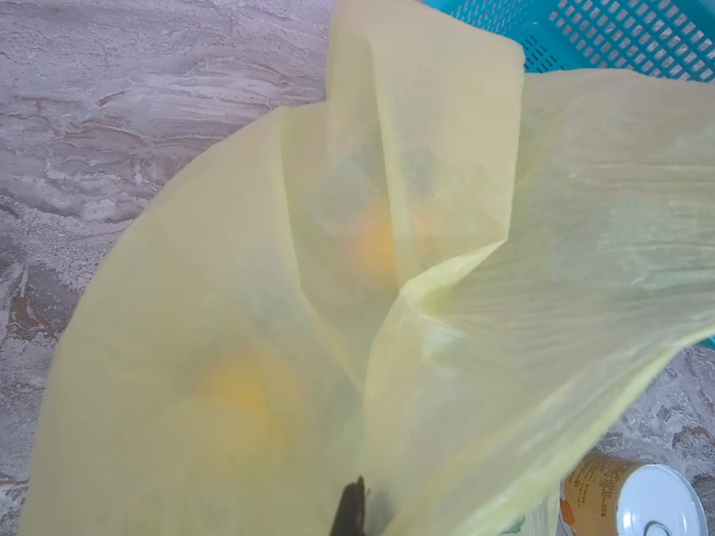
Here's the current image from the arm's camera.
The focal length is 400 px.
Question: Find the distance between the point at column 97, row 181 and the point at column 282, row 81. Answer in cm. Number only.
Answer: 17.6

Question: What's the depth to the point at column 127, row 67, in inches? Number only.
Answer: 13.8

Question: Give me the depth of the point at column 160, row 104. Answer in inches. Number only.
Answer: 13.7

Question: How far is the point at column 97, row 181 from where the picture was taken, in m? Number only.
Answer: 0.322

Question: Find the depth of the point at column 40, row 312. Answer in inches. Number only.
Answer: 11.4

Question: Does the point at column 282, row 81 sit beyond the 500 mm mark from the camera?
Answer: No

